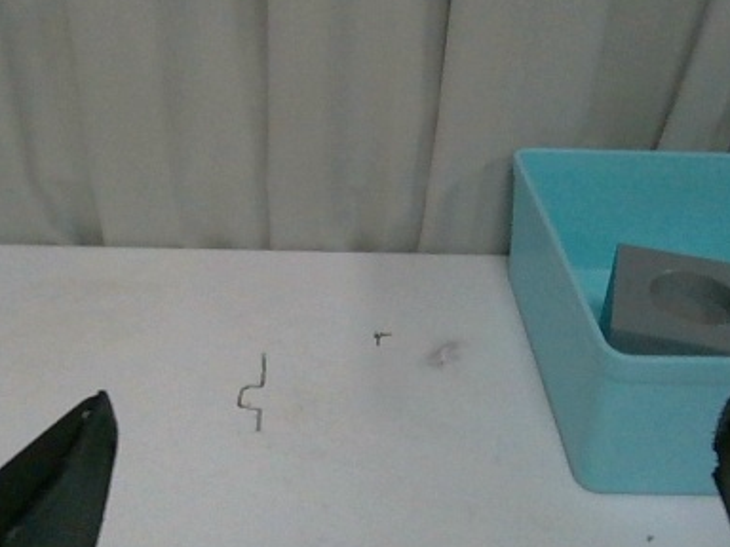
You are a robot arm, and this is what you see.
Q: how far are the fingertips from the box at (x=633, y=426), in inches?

12.5 inches

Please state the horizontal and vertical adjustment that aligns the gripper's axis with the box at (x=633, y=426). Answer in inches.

5.6 inches right, then 7.8 inches down

